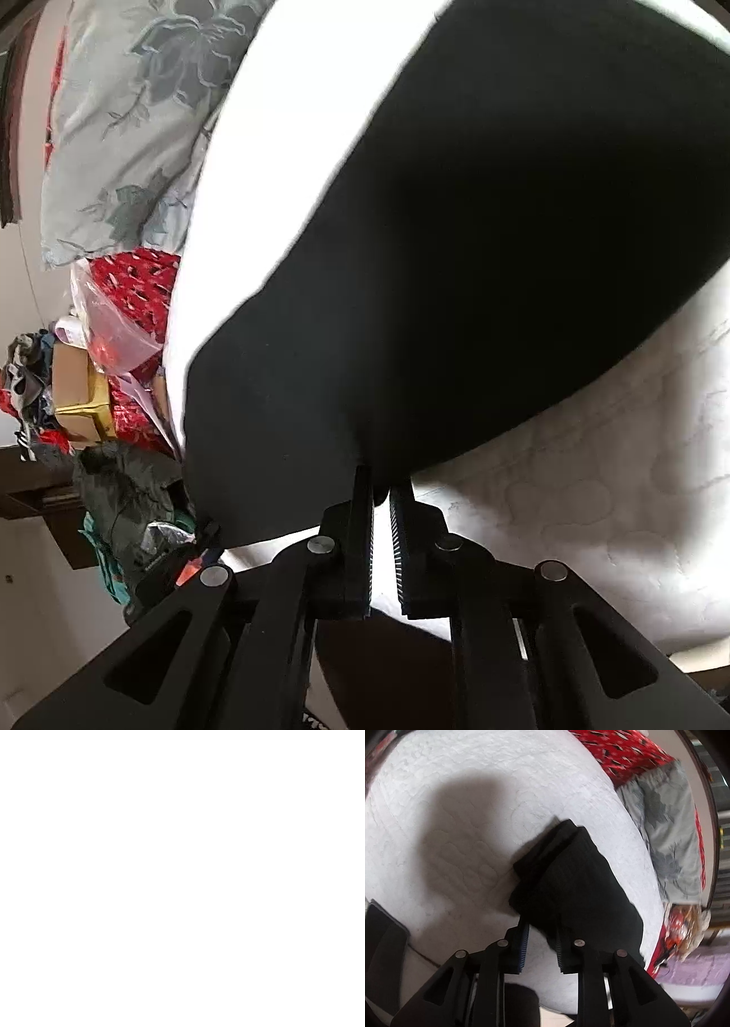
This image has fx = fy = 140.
> Next, the distance between the white quilted mattress seen at column 478, row 798 and the black pants seen at column 570, row 885.
A) 12.4 centimetres
B) 20.2 centimetres
A)
> From the camera's point of view, is the white quilted mattress seen at column 478, row 798 more than 30 centimetres away?
A) Yes
B) No
B)
> Can you tell how far the black pants seen at column 570, row 885 is from the camera?
A) 3.8 centimetres
B) 12.8 centimetres
C) 7.0 centimetres
B)
> Which is closer: the surface at column 589, row 933, the surface at column 482, row 822?
A) the surface at column 589, row 933
B) the surface at column 482, row 822
B)
